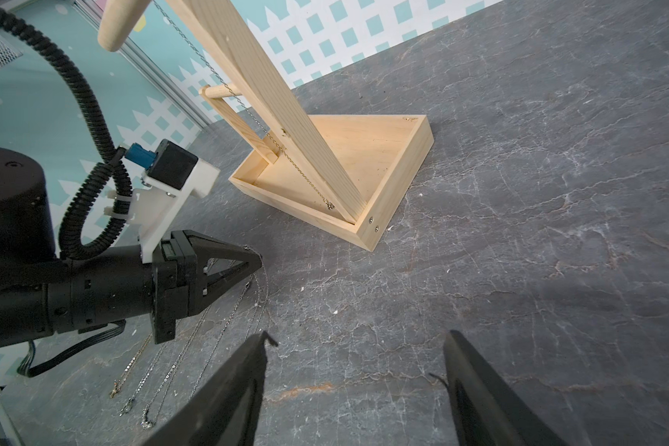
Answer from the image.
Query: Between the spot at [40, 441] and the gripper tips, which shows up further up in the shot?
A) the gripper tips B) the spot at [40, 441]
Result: A)
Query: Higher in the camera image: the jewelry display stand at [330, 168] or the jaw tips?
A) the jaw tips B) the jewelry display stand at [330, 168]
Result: B)
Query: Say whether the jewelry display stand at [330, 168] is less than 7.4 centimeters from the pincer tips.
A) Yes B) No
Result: B)
